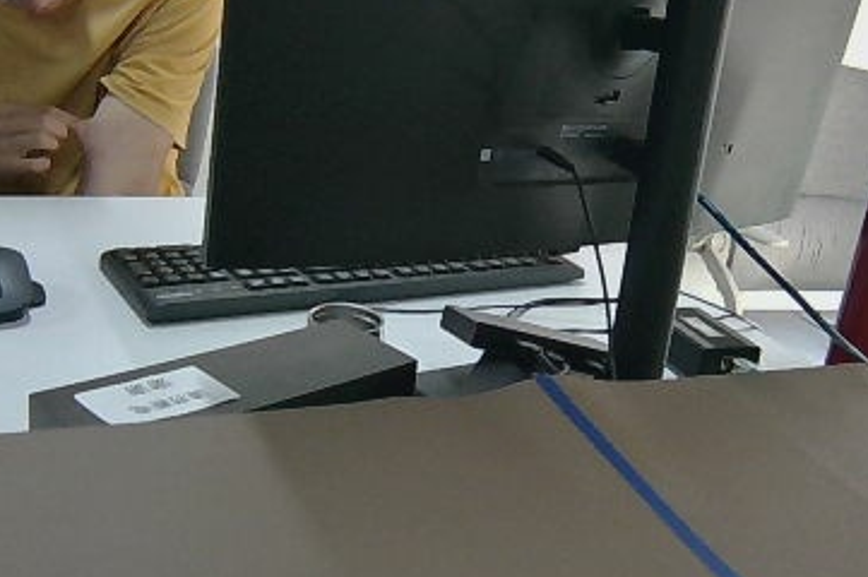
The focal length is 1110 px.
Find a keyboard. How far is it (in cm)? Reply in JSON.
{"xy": [167, 282], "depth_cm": 84.2}
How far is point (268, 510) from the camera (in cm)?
44.2
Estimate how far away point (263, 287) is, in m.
0.847
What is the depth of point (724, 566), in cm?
46.7
